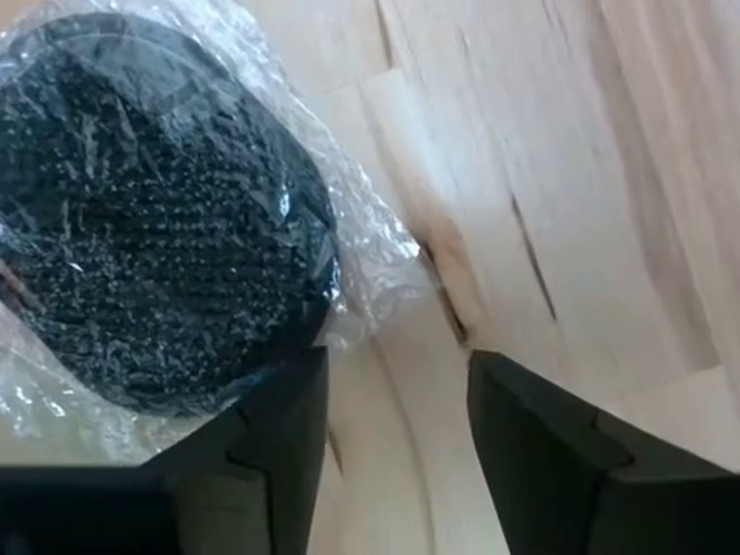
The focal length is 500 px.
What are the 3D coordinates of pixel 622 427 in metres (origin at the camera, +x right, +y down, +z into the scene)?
(0.035, 0.021, 0.070)

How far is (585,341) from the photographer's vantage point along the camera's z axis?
11.3 centimetres

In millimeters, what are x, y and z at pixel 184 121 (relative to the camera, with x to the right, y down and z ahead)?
(-41, -35, 109)

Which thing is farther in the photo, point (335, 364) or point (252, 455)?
point (335, 364)

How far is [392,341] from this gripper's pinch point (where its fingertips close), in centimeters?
0.8

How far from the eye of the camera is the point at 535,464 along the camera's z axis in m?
0.075

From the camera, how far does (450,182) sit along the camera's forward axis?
0.372ft

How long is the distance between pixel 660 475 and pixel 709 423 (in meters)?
0.070

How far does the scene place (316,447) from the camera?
90mm

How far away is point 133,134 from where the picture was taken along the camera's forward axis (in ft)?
0.357

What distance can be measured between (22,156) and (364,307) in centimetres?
8.5

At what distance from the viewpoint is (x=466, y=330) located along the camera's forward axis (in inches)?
4.51

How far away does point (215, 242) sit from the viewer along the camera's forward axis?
110mm

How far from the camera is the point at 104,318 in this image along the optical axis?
0.113 m

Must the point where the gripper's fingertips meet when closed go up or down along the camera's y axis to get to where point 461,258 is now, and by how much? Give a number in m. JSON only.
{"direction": "up", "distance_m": 0.023}

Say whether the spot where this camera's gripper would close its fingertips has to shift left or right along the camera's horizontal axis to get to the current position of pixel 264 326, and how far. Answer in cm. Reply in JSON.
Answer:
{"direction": "left", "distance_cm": 3.0}

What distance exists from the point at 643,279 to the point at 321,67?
86 mm

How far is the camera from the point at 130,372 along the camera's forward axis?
11.4 centimetres

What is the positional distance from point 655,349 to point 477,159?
5.8 cm

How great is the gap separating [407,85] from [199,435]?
0.086 metres

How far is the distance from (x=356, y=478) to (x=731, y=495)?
0.087 meters

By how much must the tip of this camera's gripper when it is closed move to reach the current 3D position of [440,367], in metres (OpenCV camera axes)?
(0.010, 0.002, 0.006)

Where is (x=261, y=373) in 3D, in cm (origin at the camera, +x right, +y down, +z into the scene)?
(-2.5, 2.2, 11.3)
